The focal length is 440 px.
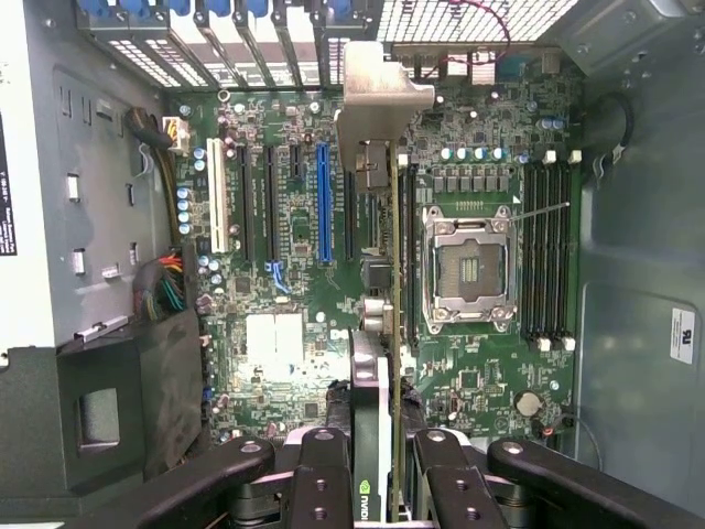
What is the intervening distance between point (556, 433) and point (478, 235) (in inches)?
7.32

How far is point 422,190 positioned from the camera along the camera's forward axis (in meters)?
0.34

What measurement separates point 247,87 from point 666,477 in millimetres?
382

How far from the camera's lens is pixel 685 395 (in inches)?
9.50

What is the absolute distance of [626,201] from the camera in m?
0.30

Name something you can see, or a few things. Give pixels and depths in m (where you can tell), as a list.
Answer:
- gpu [393,277]
- CPU socket [473,266]: 0.350 m

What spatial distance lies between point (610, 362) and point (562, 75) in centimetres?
22.4

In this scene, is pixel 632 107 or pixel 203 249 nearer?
pixel 632 107

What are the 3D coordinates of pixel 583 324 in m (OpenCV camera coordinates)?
(0.189, 0.045, 0.351)

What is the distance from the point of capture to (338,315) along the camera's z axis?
0.35 meters

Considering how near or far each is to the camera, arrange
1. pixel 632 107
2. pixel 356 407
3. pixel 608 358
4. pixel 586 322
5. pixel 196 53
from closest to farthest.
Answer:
pixel 356 407 < pixel 196 53 < pixel 632 107 < pixel 608 358 < pixel 586 322

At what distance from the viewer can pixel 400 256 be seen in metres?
0.35

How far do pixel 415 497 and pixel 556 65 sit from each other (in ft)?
1.07

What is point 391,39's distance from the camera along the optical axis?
11.54 inches

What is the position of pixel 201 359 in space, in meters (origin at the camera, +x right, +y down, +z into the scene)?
(-0.115, 0.069, 0.330)

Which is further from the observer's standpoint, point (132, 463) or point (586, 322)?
point (586, 322)

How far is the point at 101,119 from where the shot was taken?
25.0 centimetres

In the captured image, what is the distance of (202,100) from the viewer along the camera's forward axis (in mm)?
334
